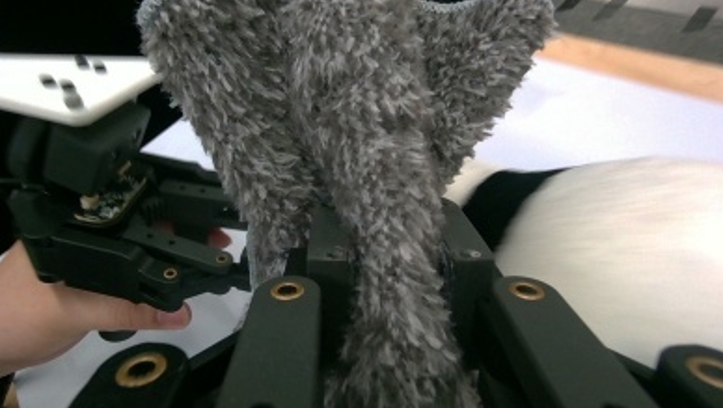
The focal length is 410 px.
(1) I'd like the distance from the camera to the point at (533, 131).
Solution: The depth is 0.327 meters.
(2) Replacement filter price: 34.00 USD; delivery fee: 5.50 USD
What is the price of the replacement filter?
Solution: The replacement filter costs 34.00 USD.
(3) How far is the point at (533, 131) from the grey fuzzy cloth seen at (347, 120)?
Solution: Close to 0.285 meters.
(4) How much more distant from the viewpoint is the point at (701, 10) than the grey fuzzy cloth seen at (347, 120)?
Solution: Around 1.178 meters, I think.
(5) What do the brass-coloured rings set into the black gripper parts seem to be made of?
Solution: Metal, probably brass.
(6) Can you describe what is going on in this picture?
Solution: A fluffy grey piece of fabric hangs in front of the camera, held between the black jaws of a gripper. On the left, a hand is next to another black mechanical device, and on the right there is a blurry white and black furry-looking object. Behind them is a pale work surface.
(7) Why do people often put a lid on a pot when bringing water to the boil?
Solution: A lid keeps heat and steam in, so the water boils sooner.
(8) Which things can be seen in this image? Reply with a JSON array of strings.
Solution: ["grey fuzzy cloth", "black gripper", "hand", "black mechanical device", "white and black furry-looking object", "pale work surface"]
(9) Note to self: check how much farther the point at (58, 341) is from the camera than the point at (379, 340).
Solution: I'd say 0.127 meters.
